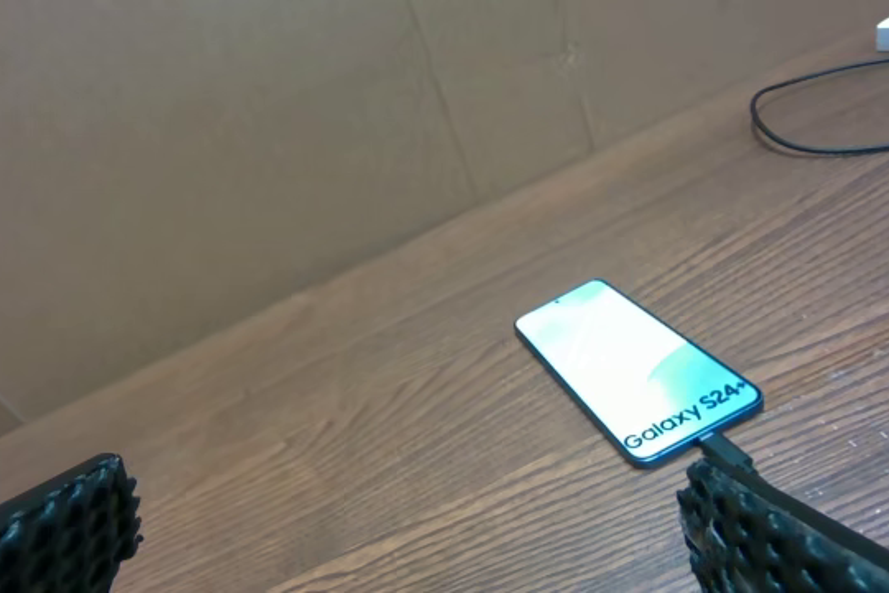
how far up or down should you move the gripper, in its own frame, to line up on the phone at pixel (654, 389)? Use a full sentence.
The TCP, moving up or down in gripper coordinates to center on the phone at pixel (654, 389), needs to go 10.7 cm down.
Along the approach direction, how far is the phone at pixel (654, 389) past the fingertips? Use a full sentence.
The phone at pixel (654, 389) lies ahead of the gripper tips, along the gripper axis, by 17.6 cm.
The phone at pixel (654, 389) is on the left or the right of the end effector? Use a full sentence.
To center on the phone at pixel (654, 389), the arm must translate right.
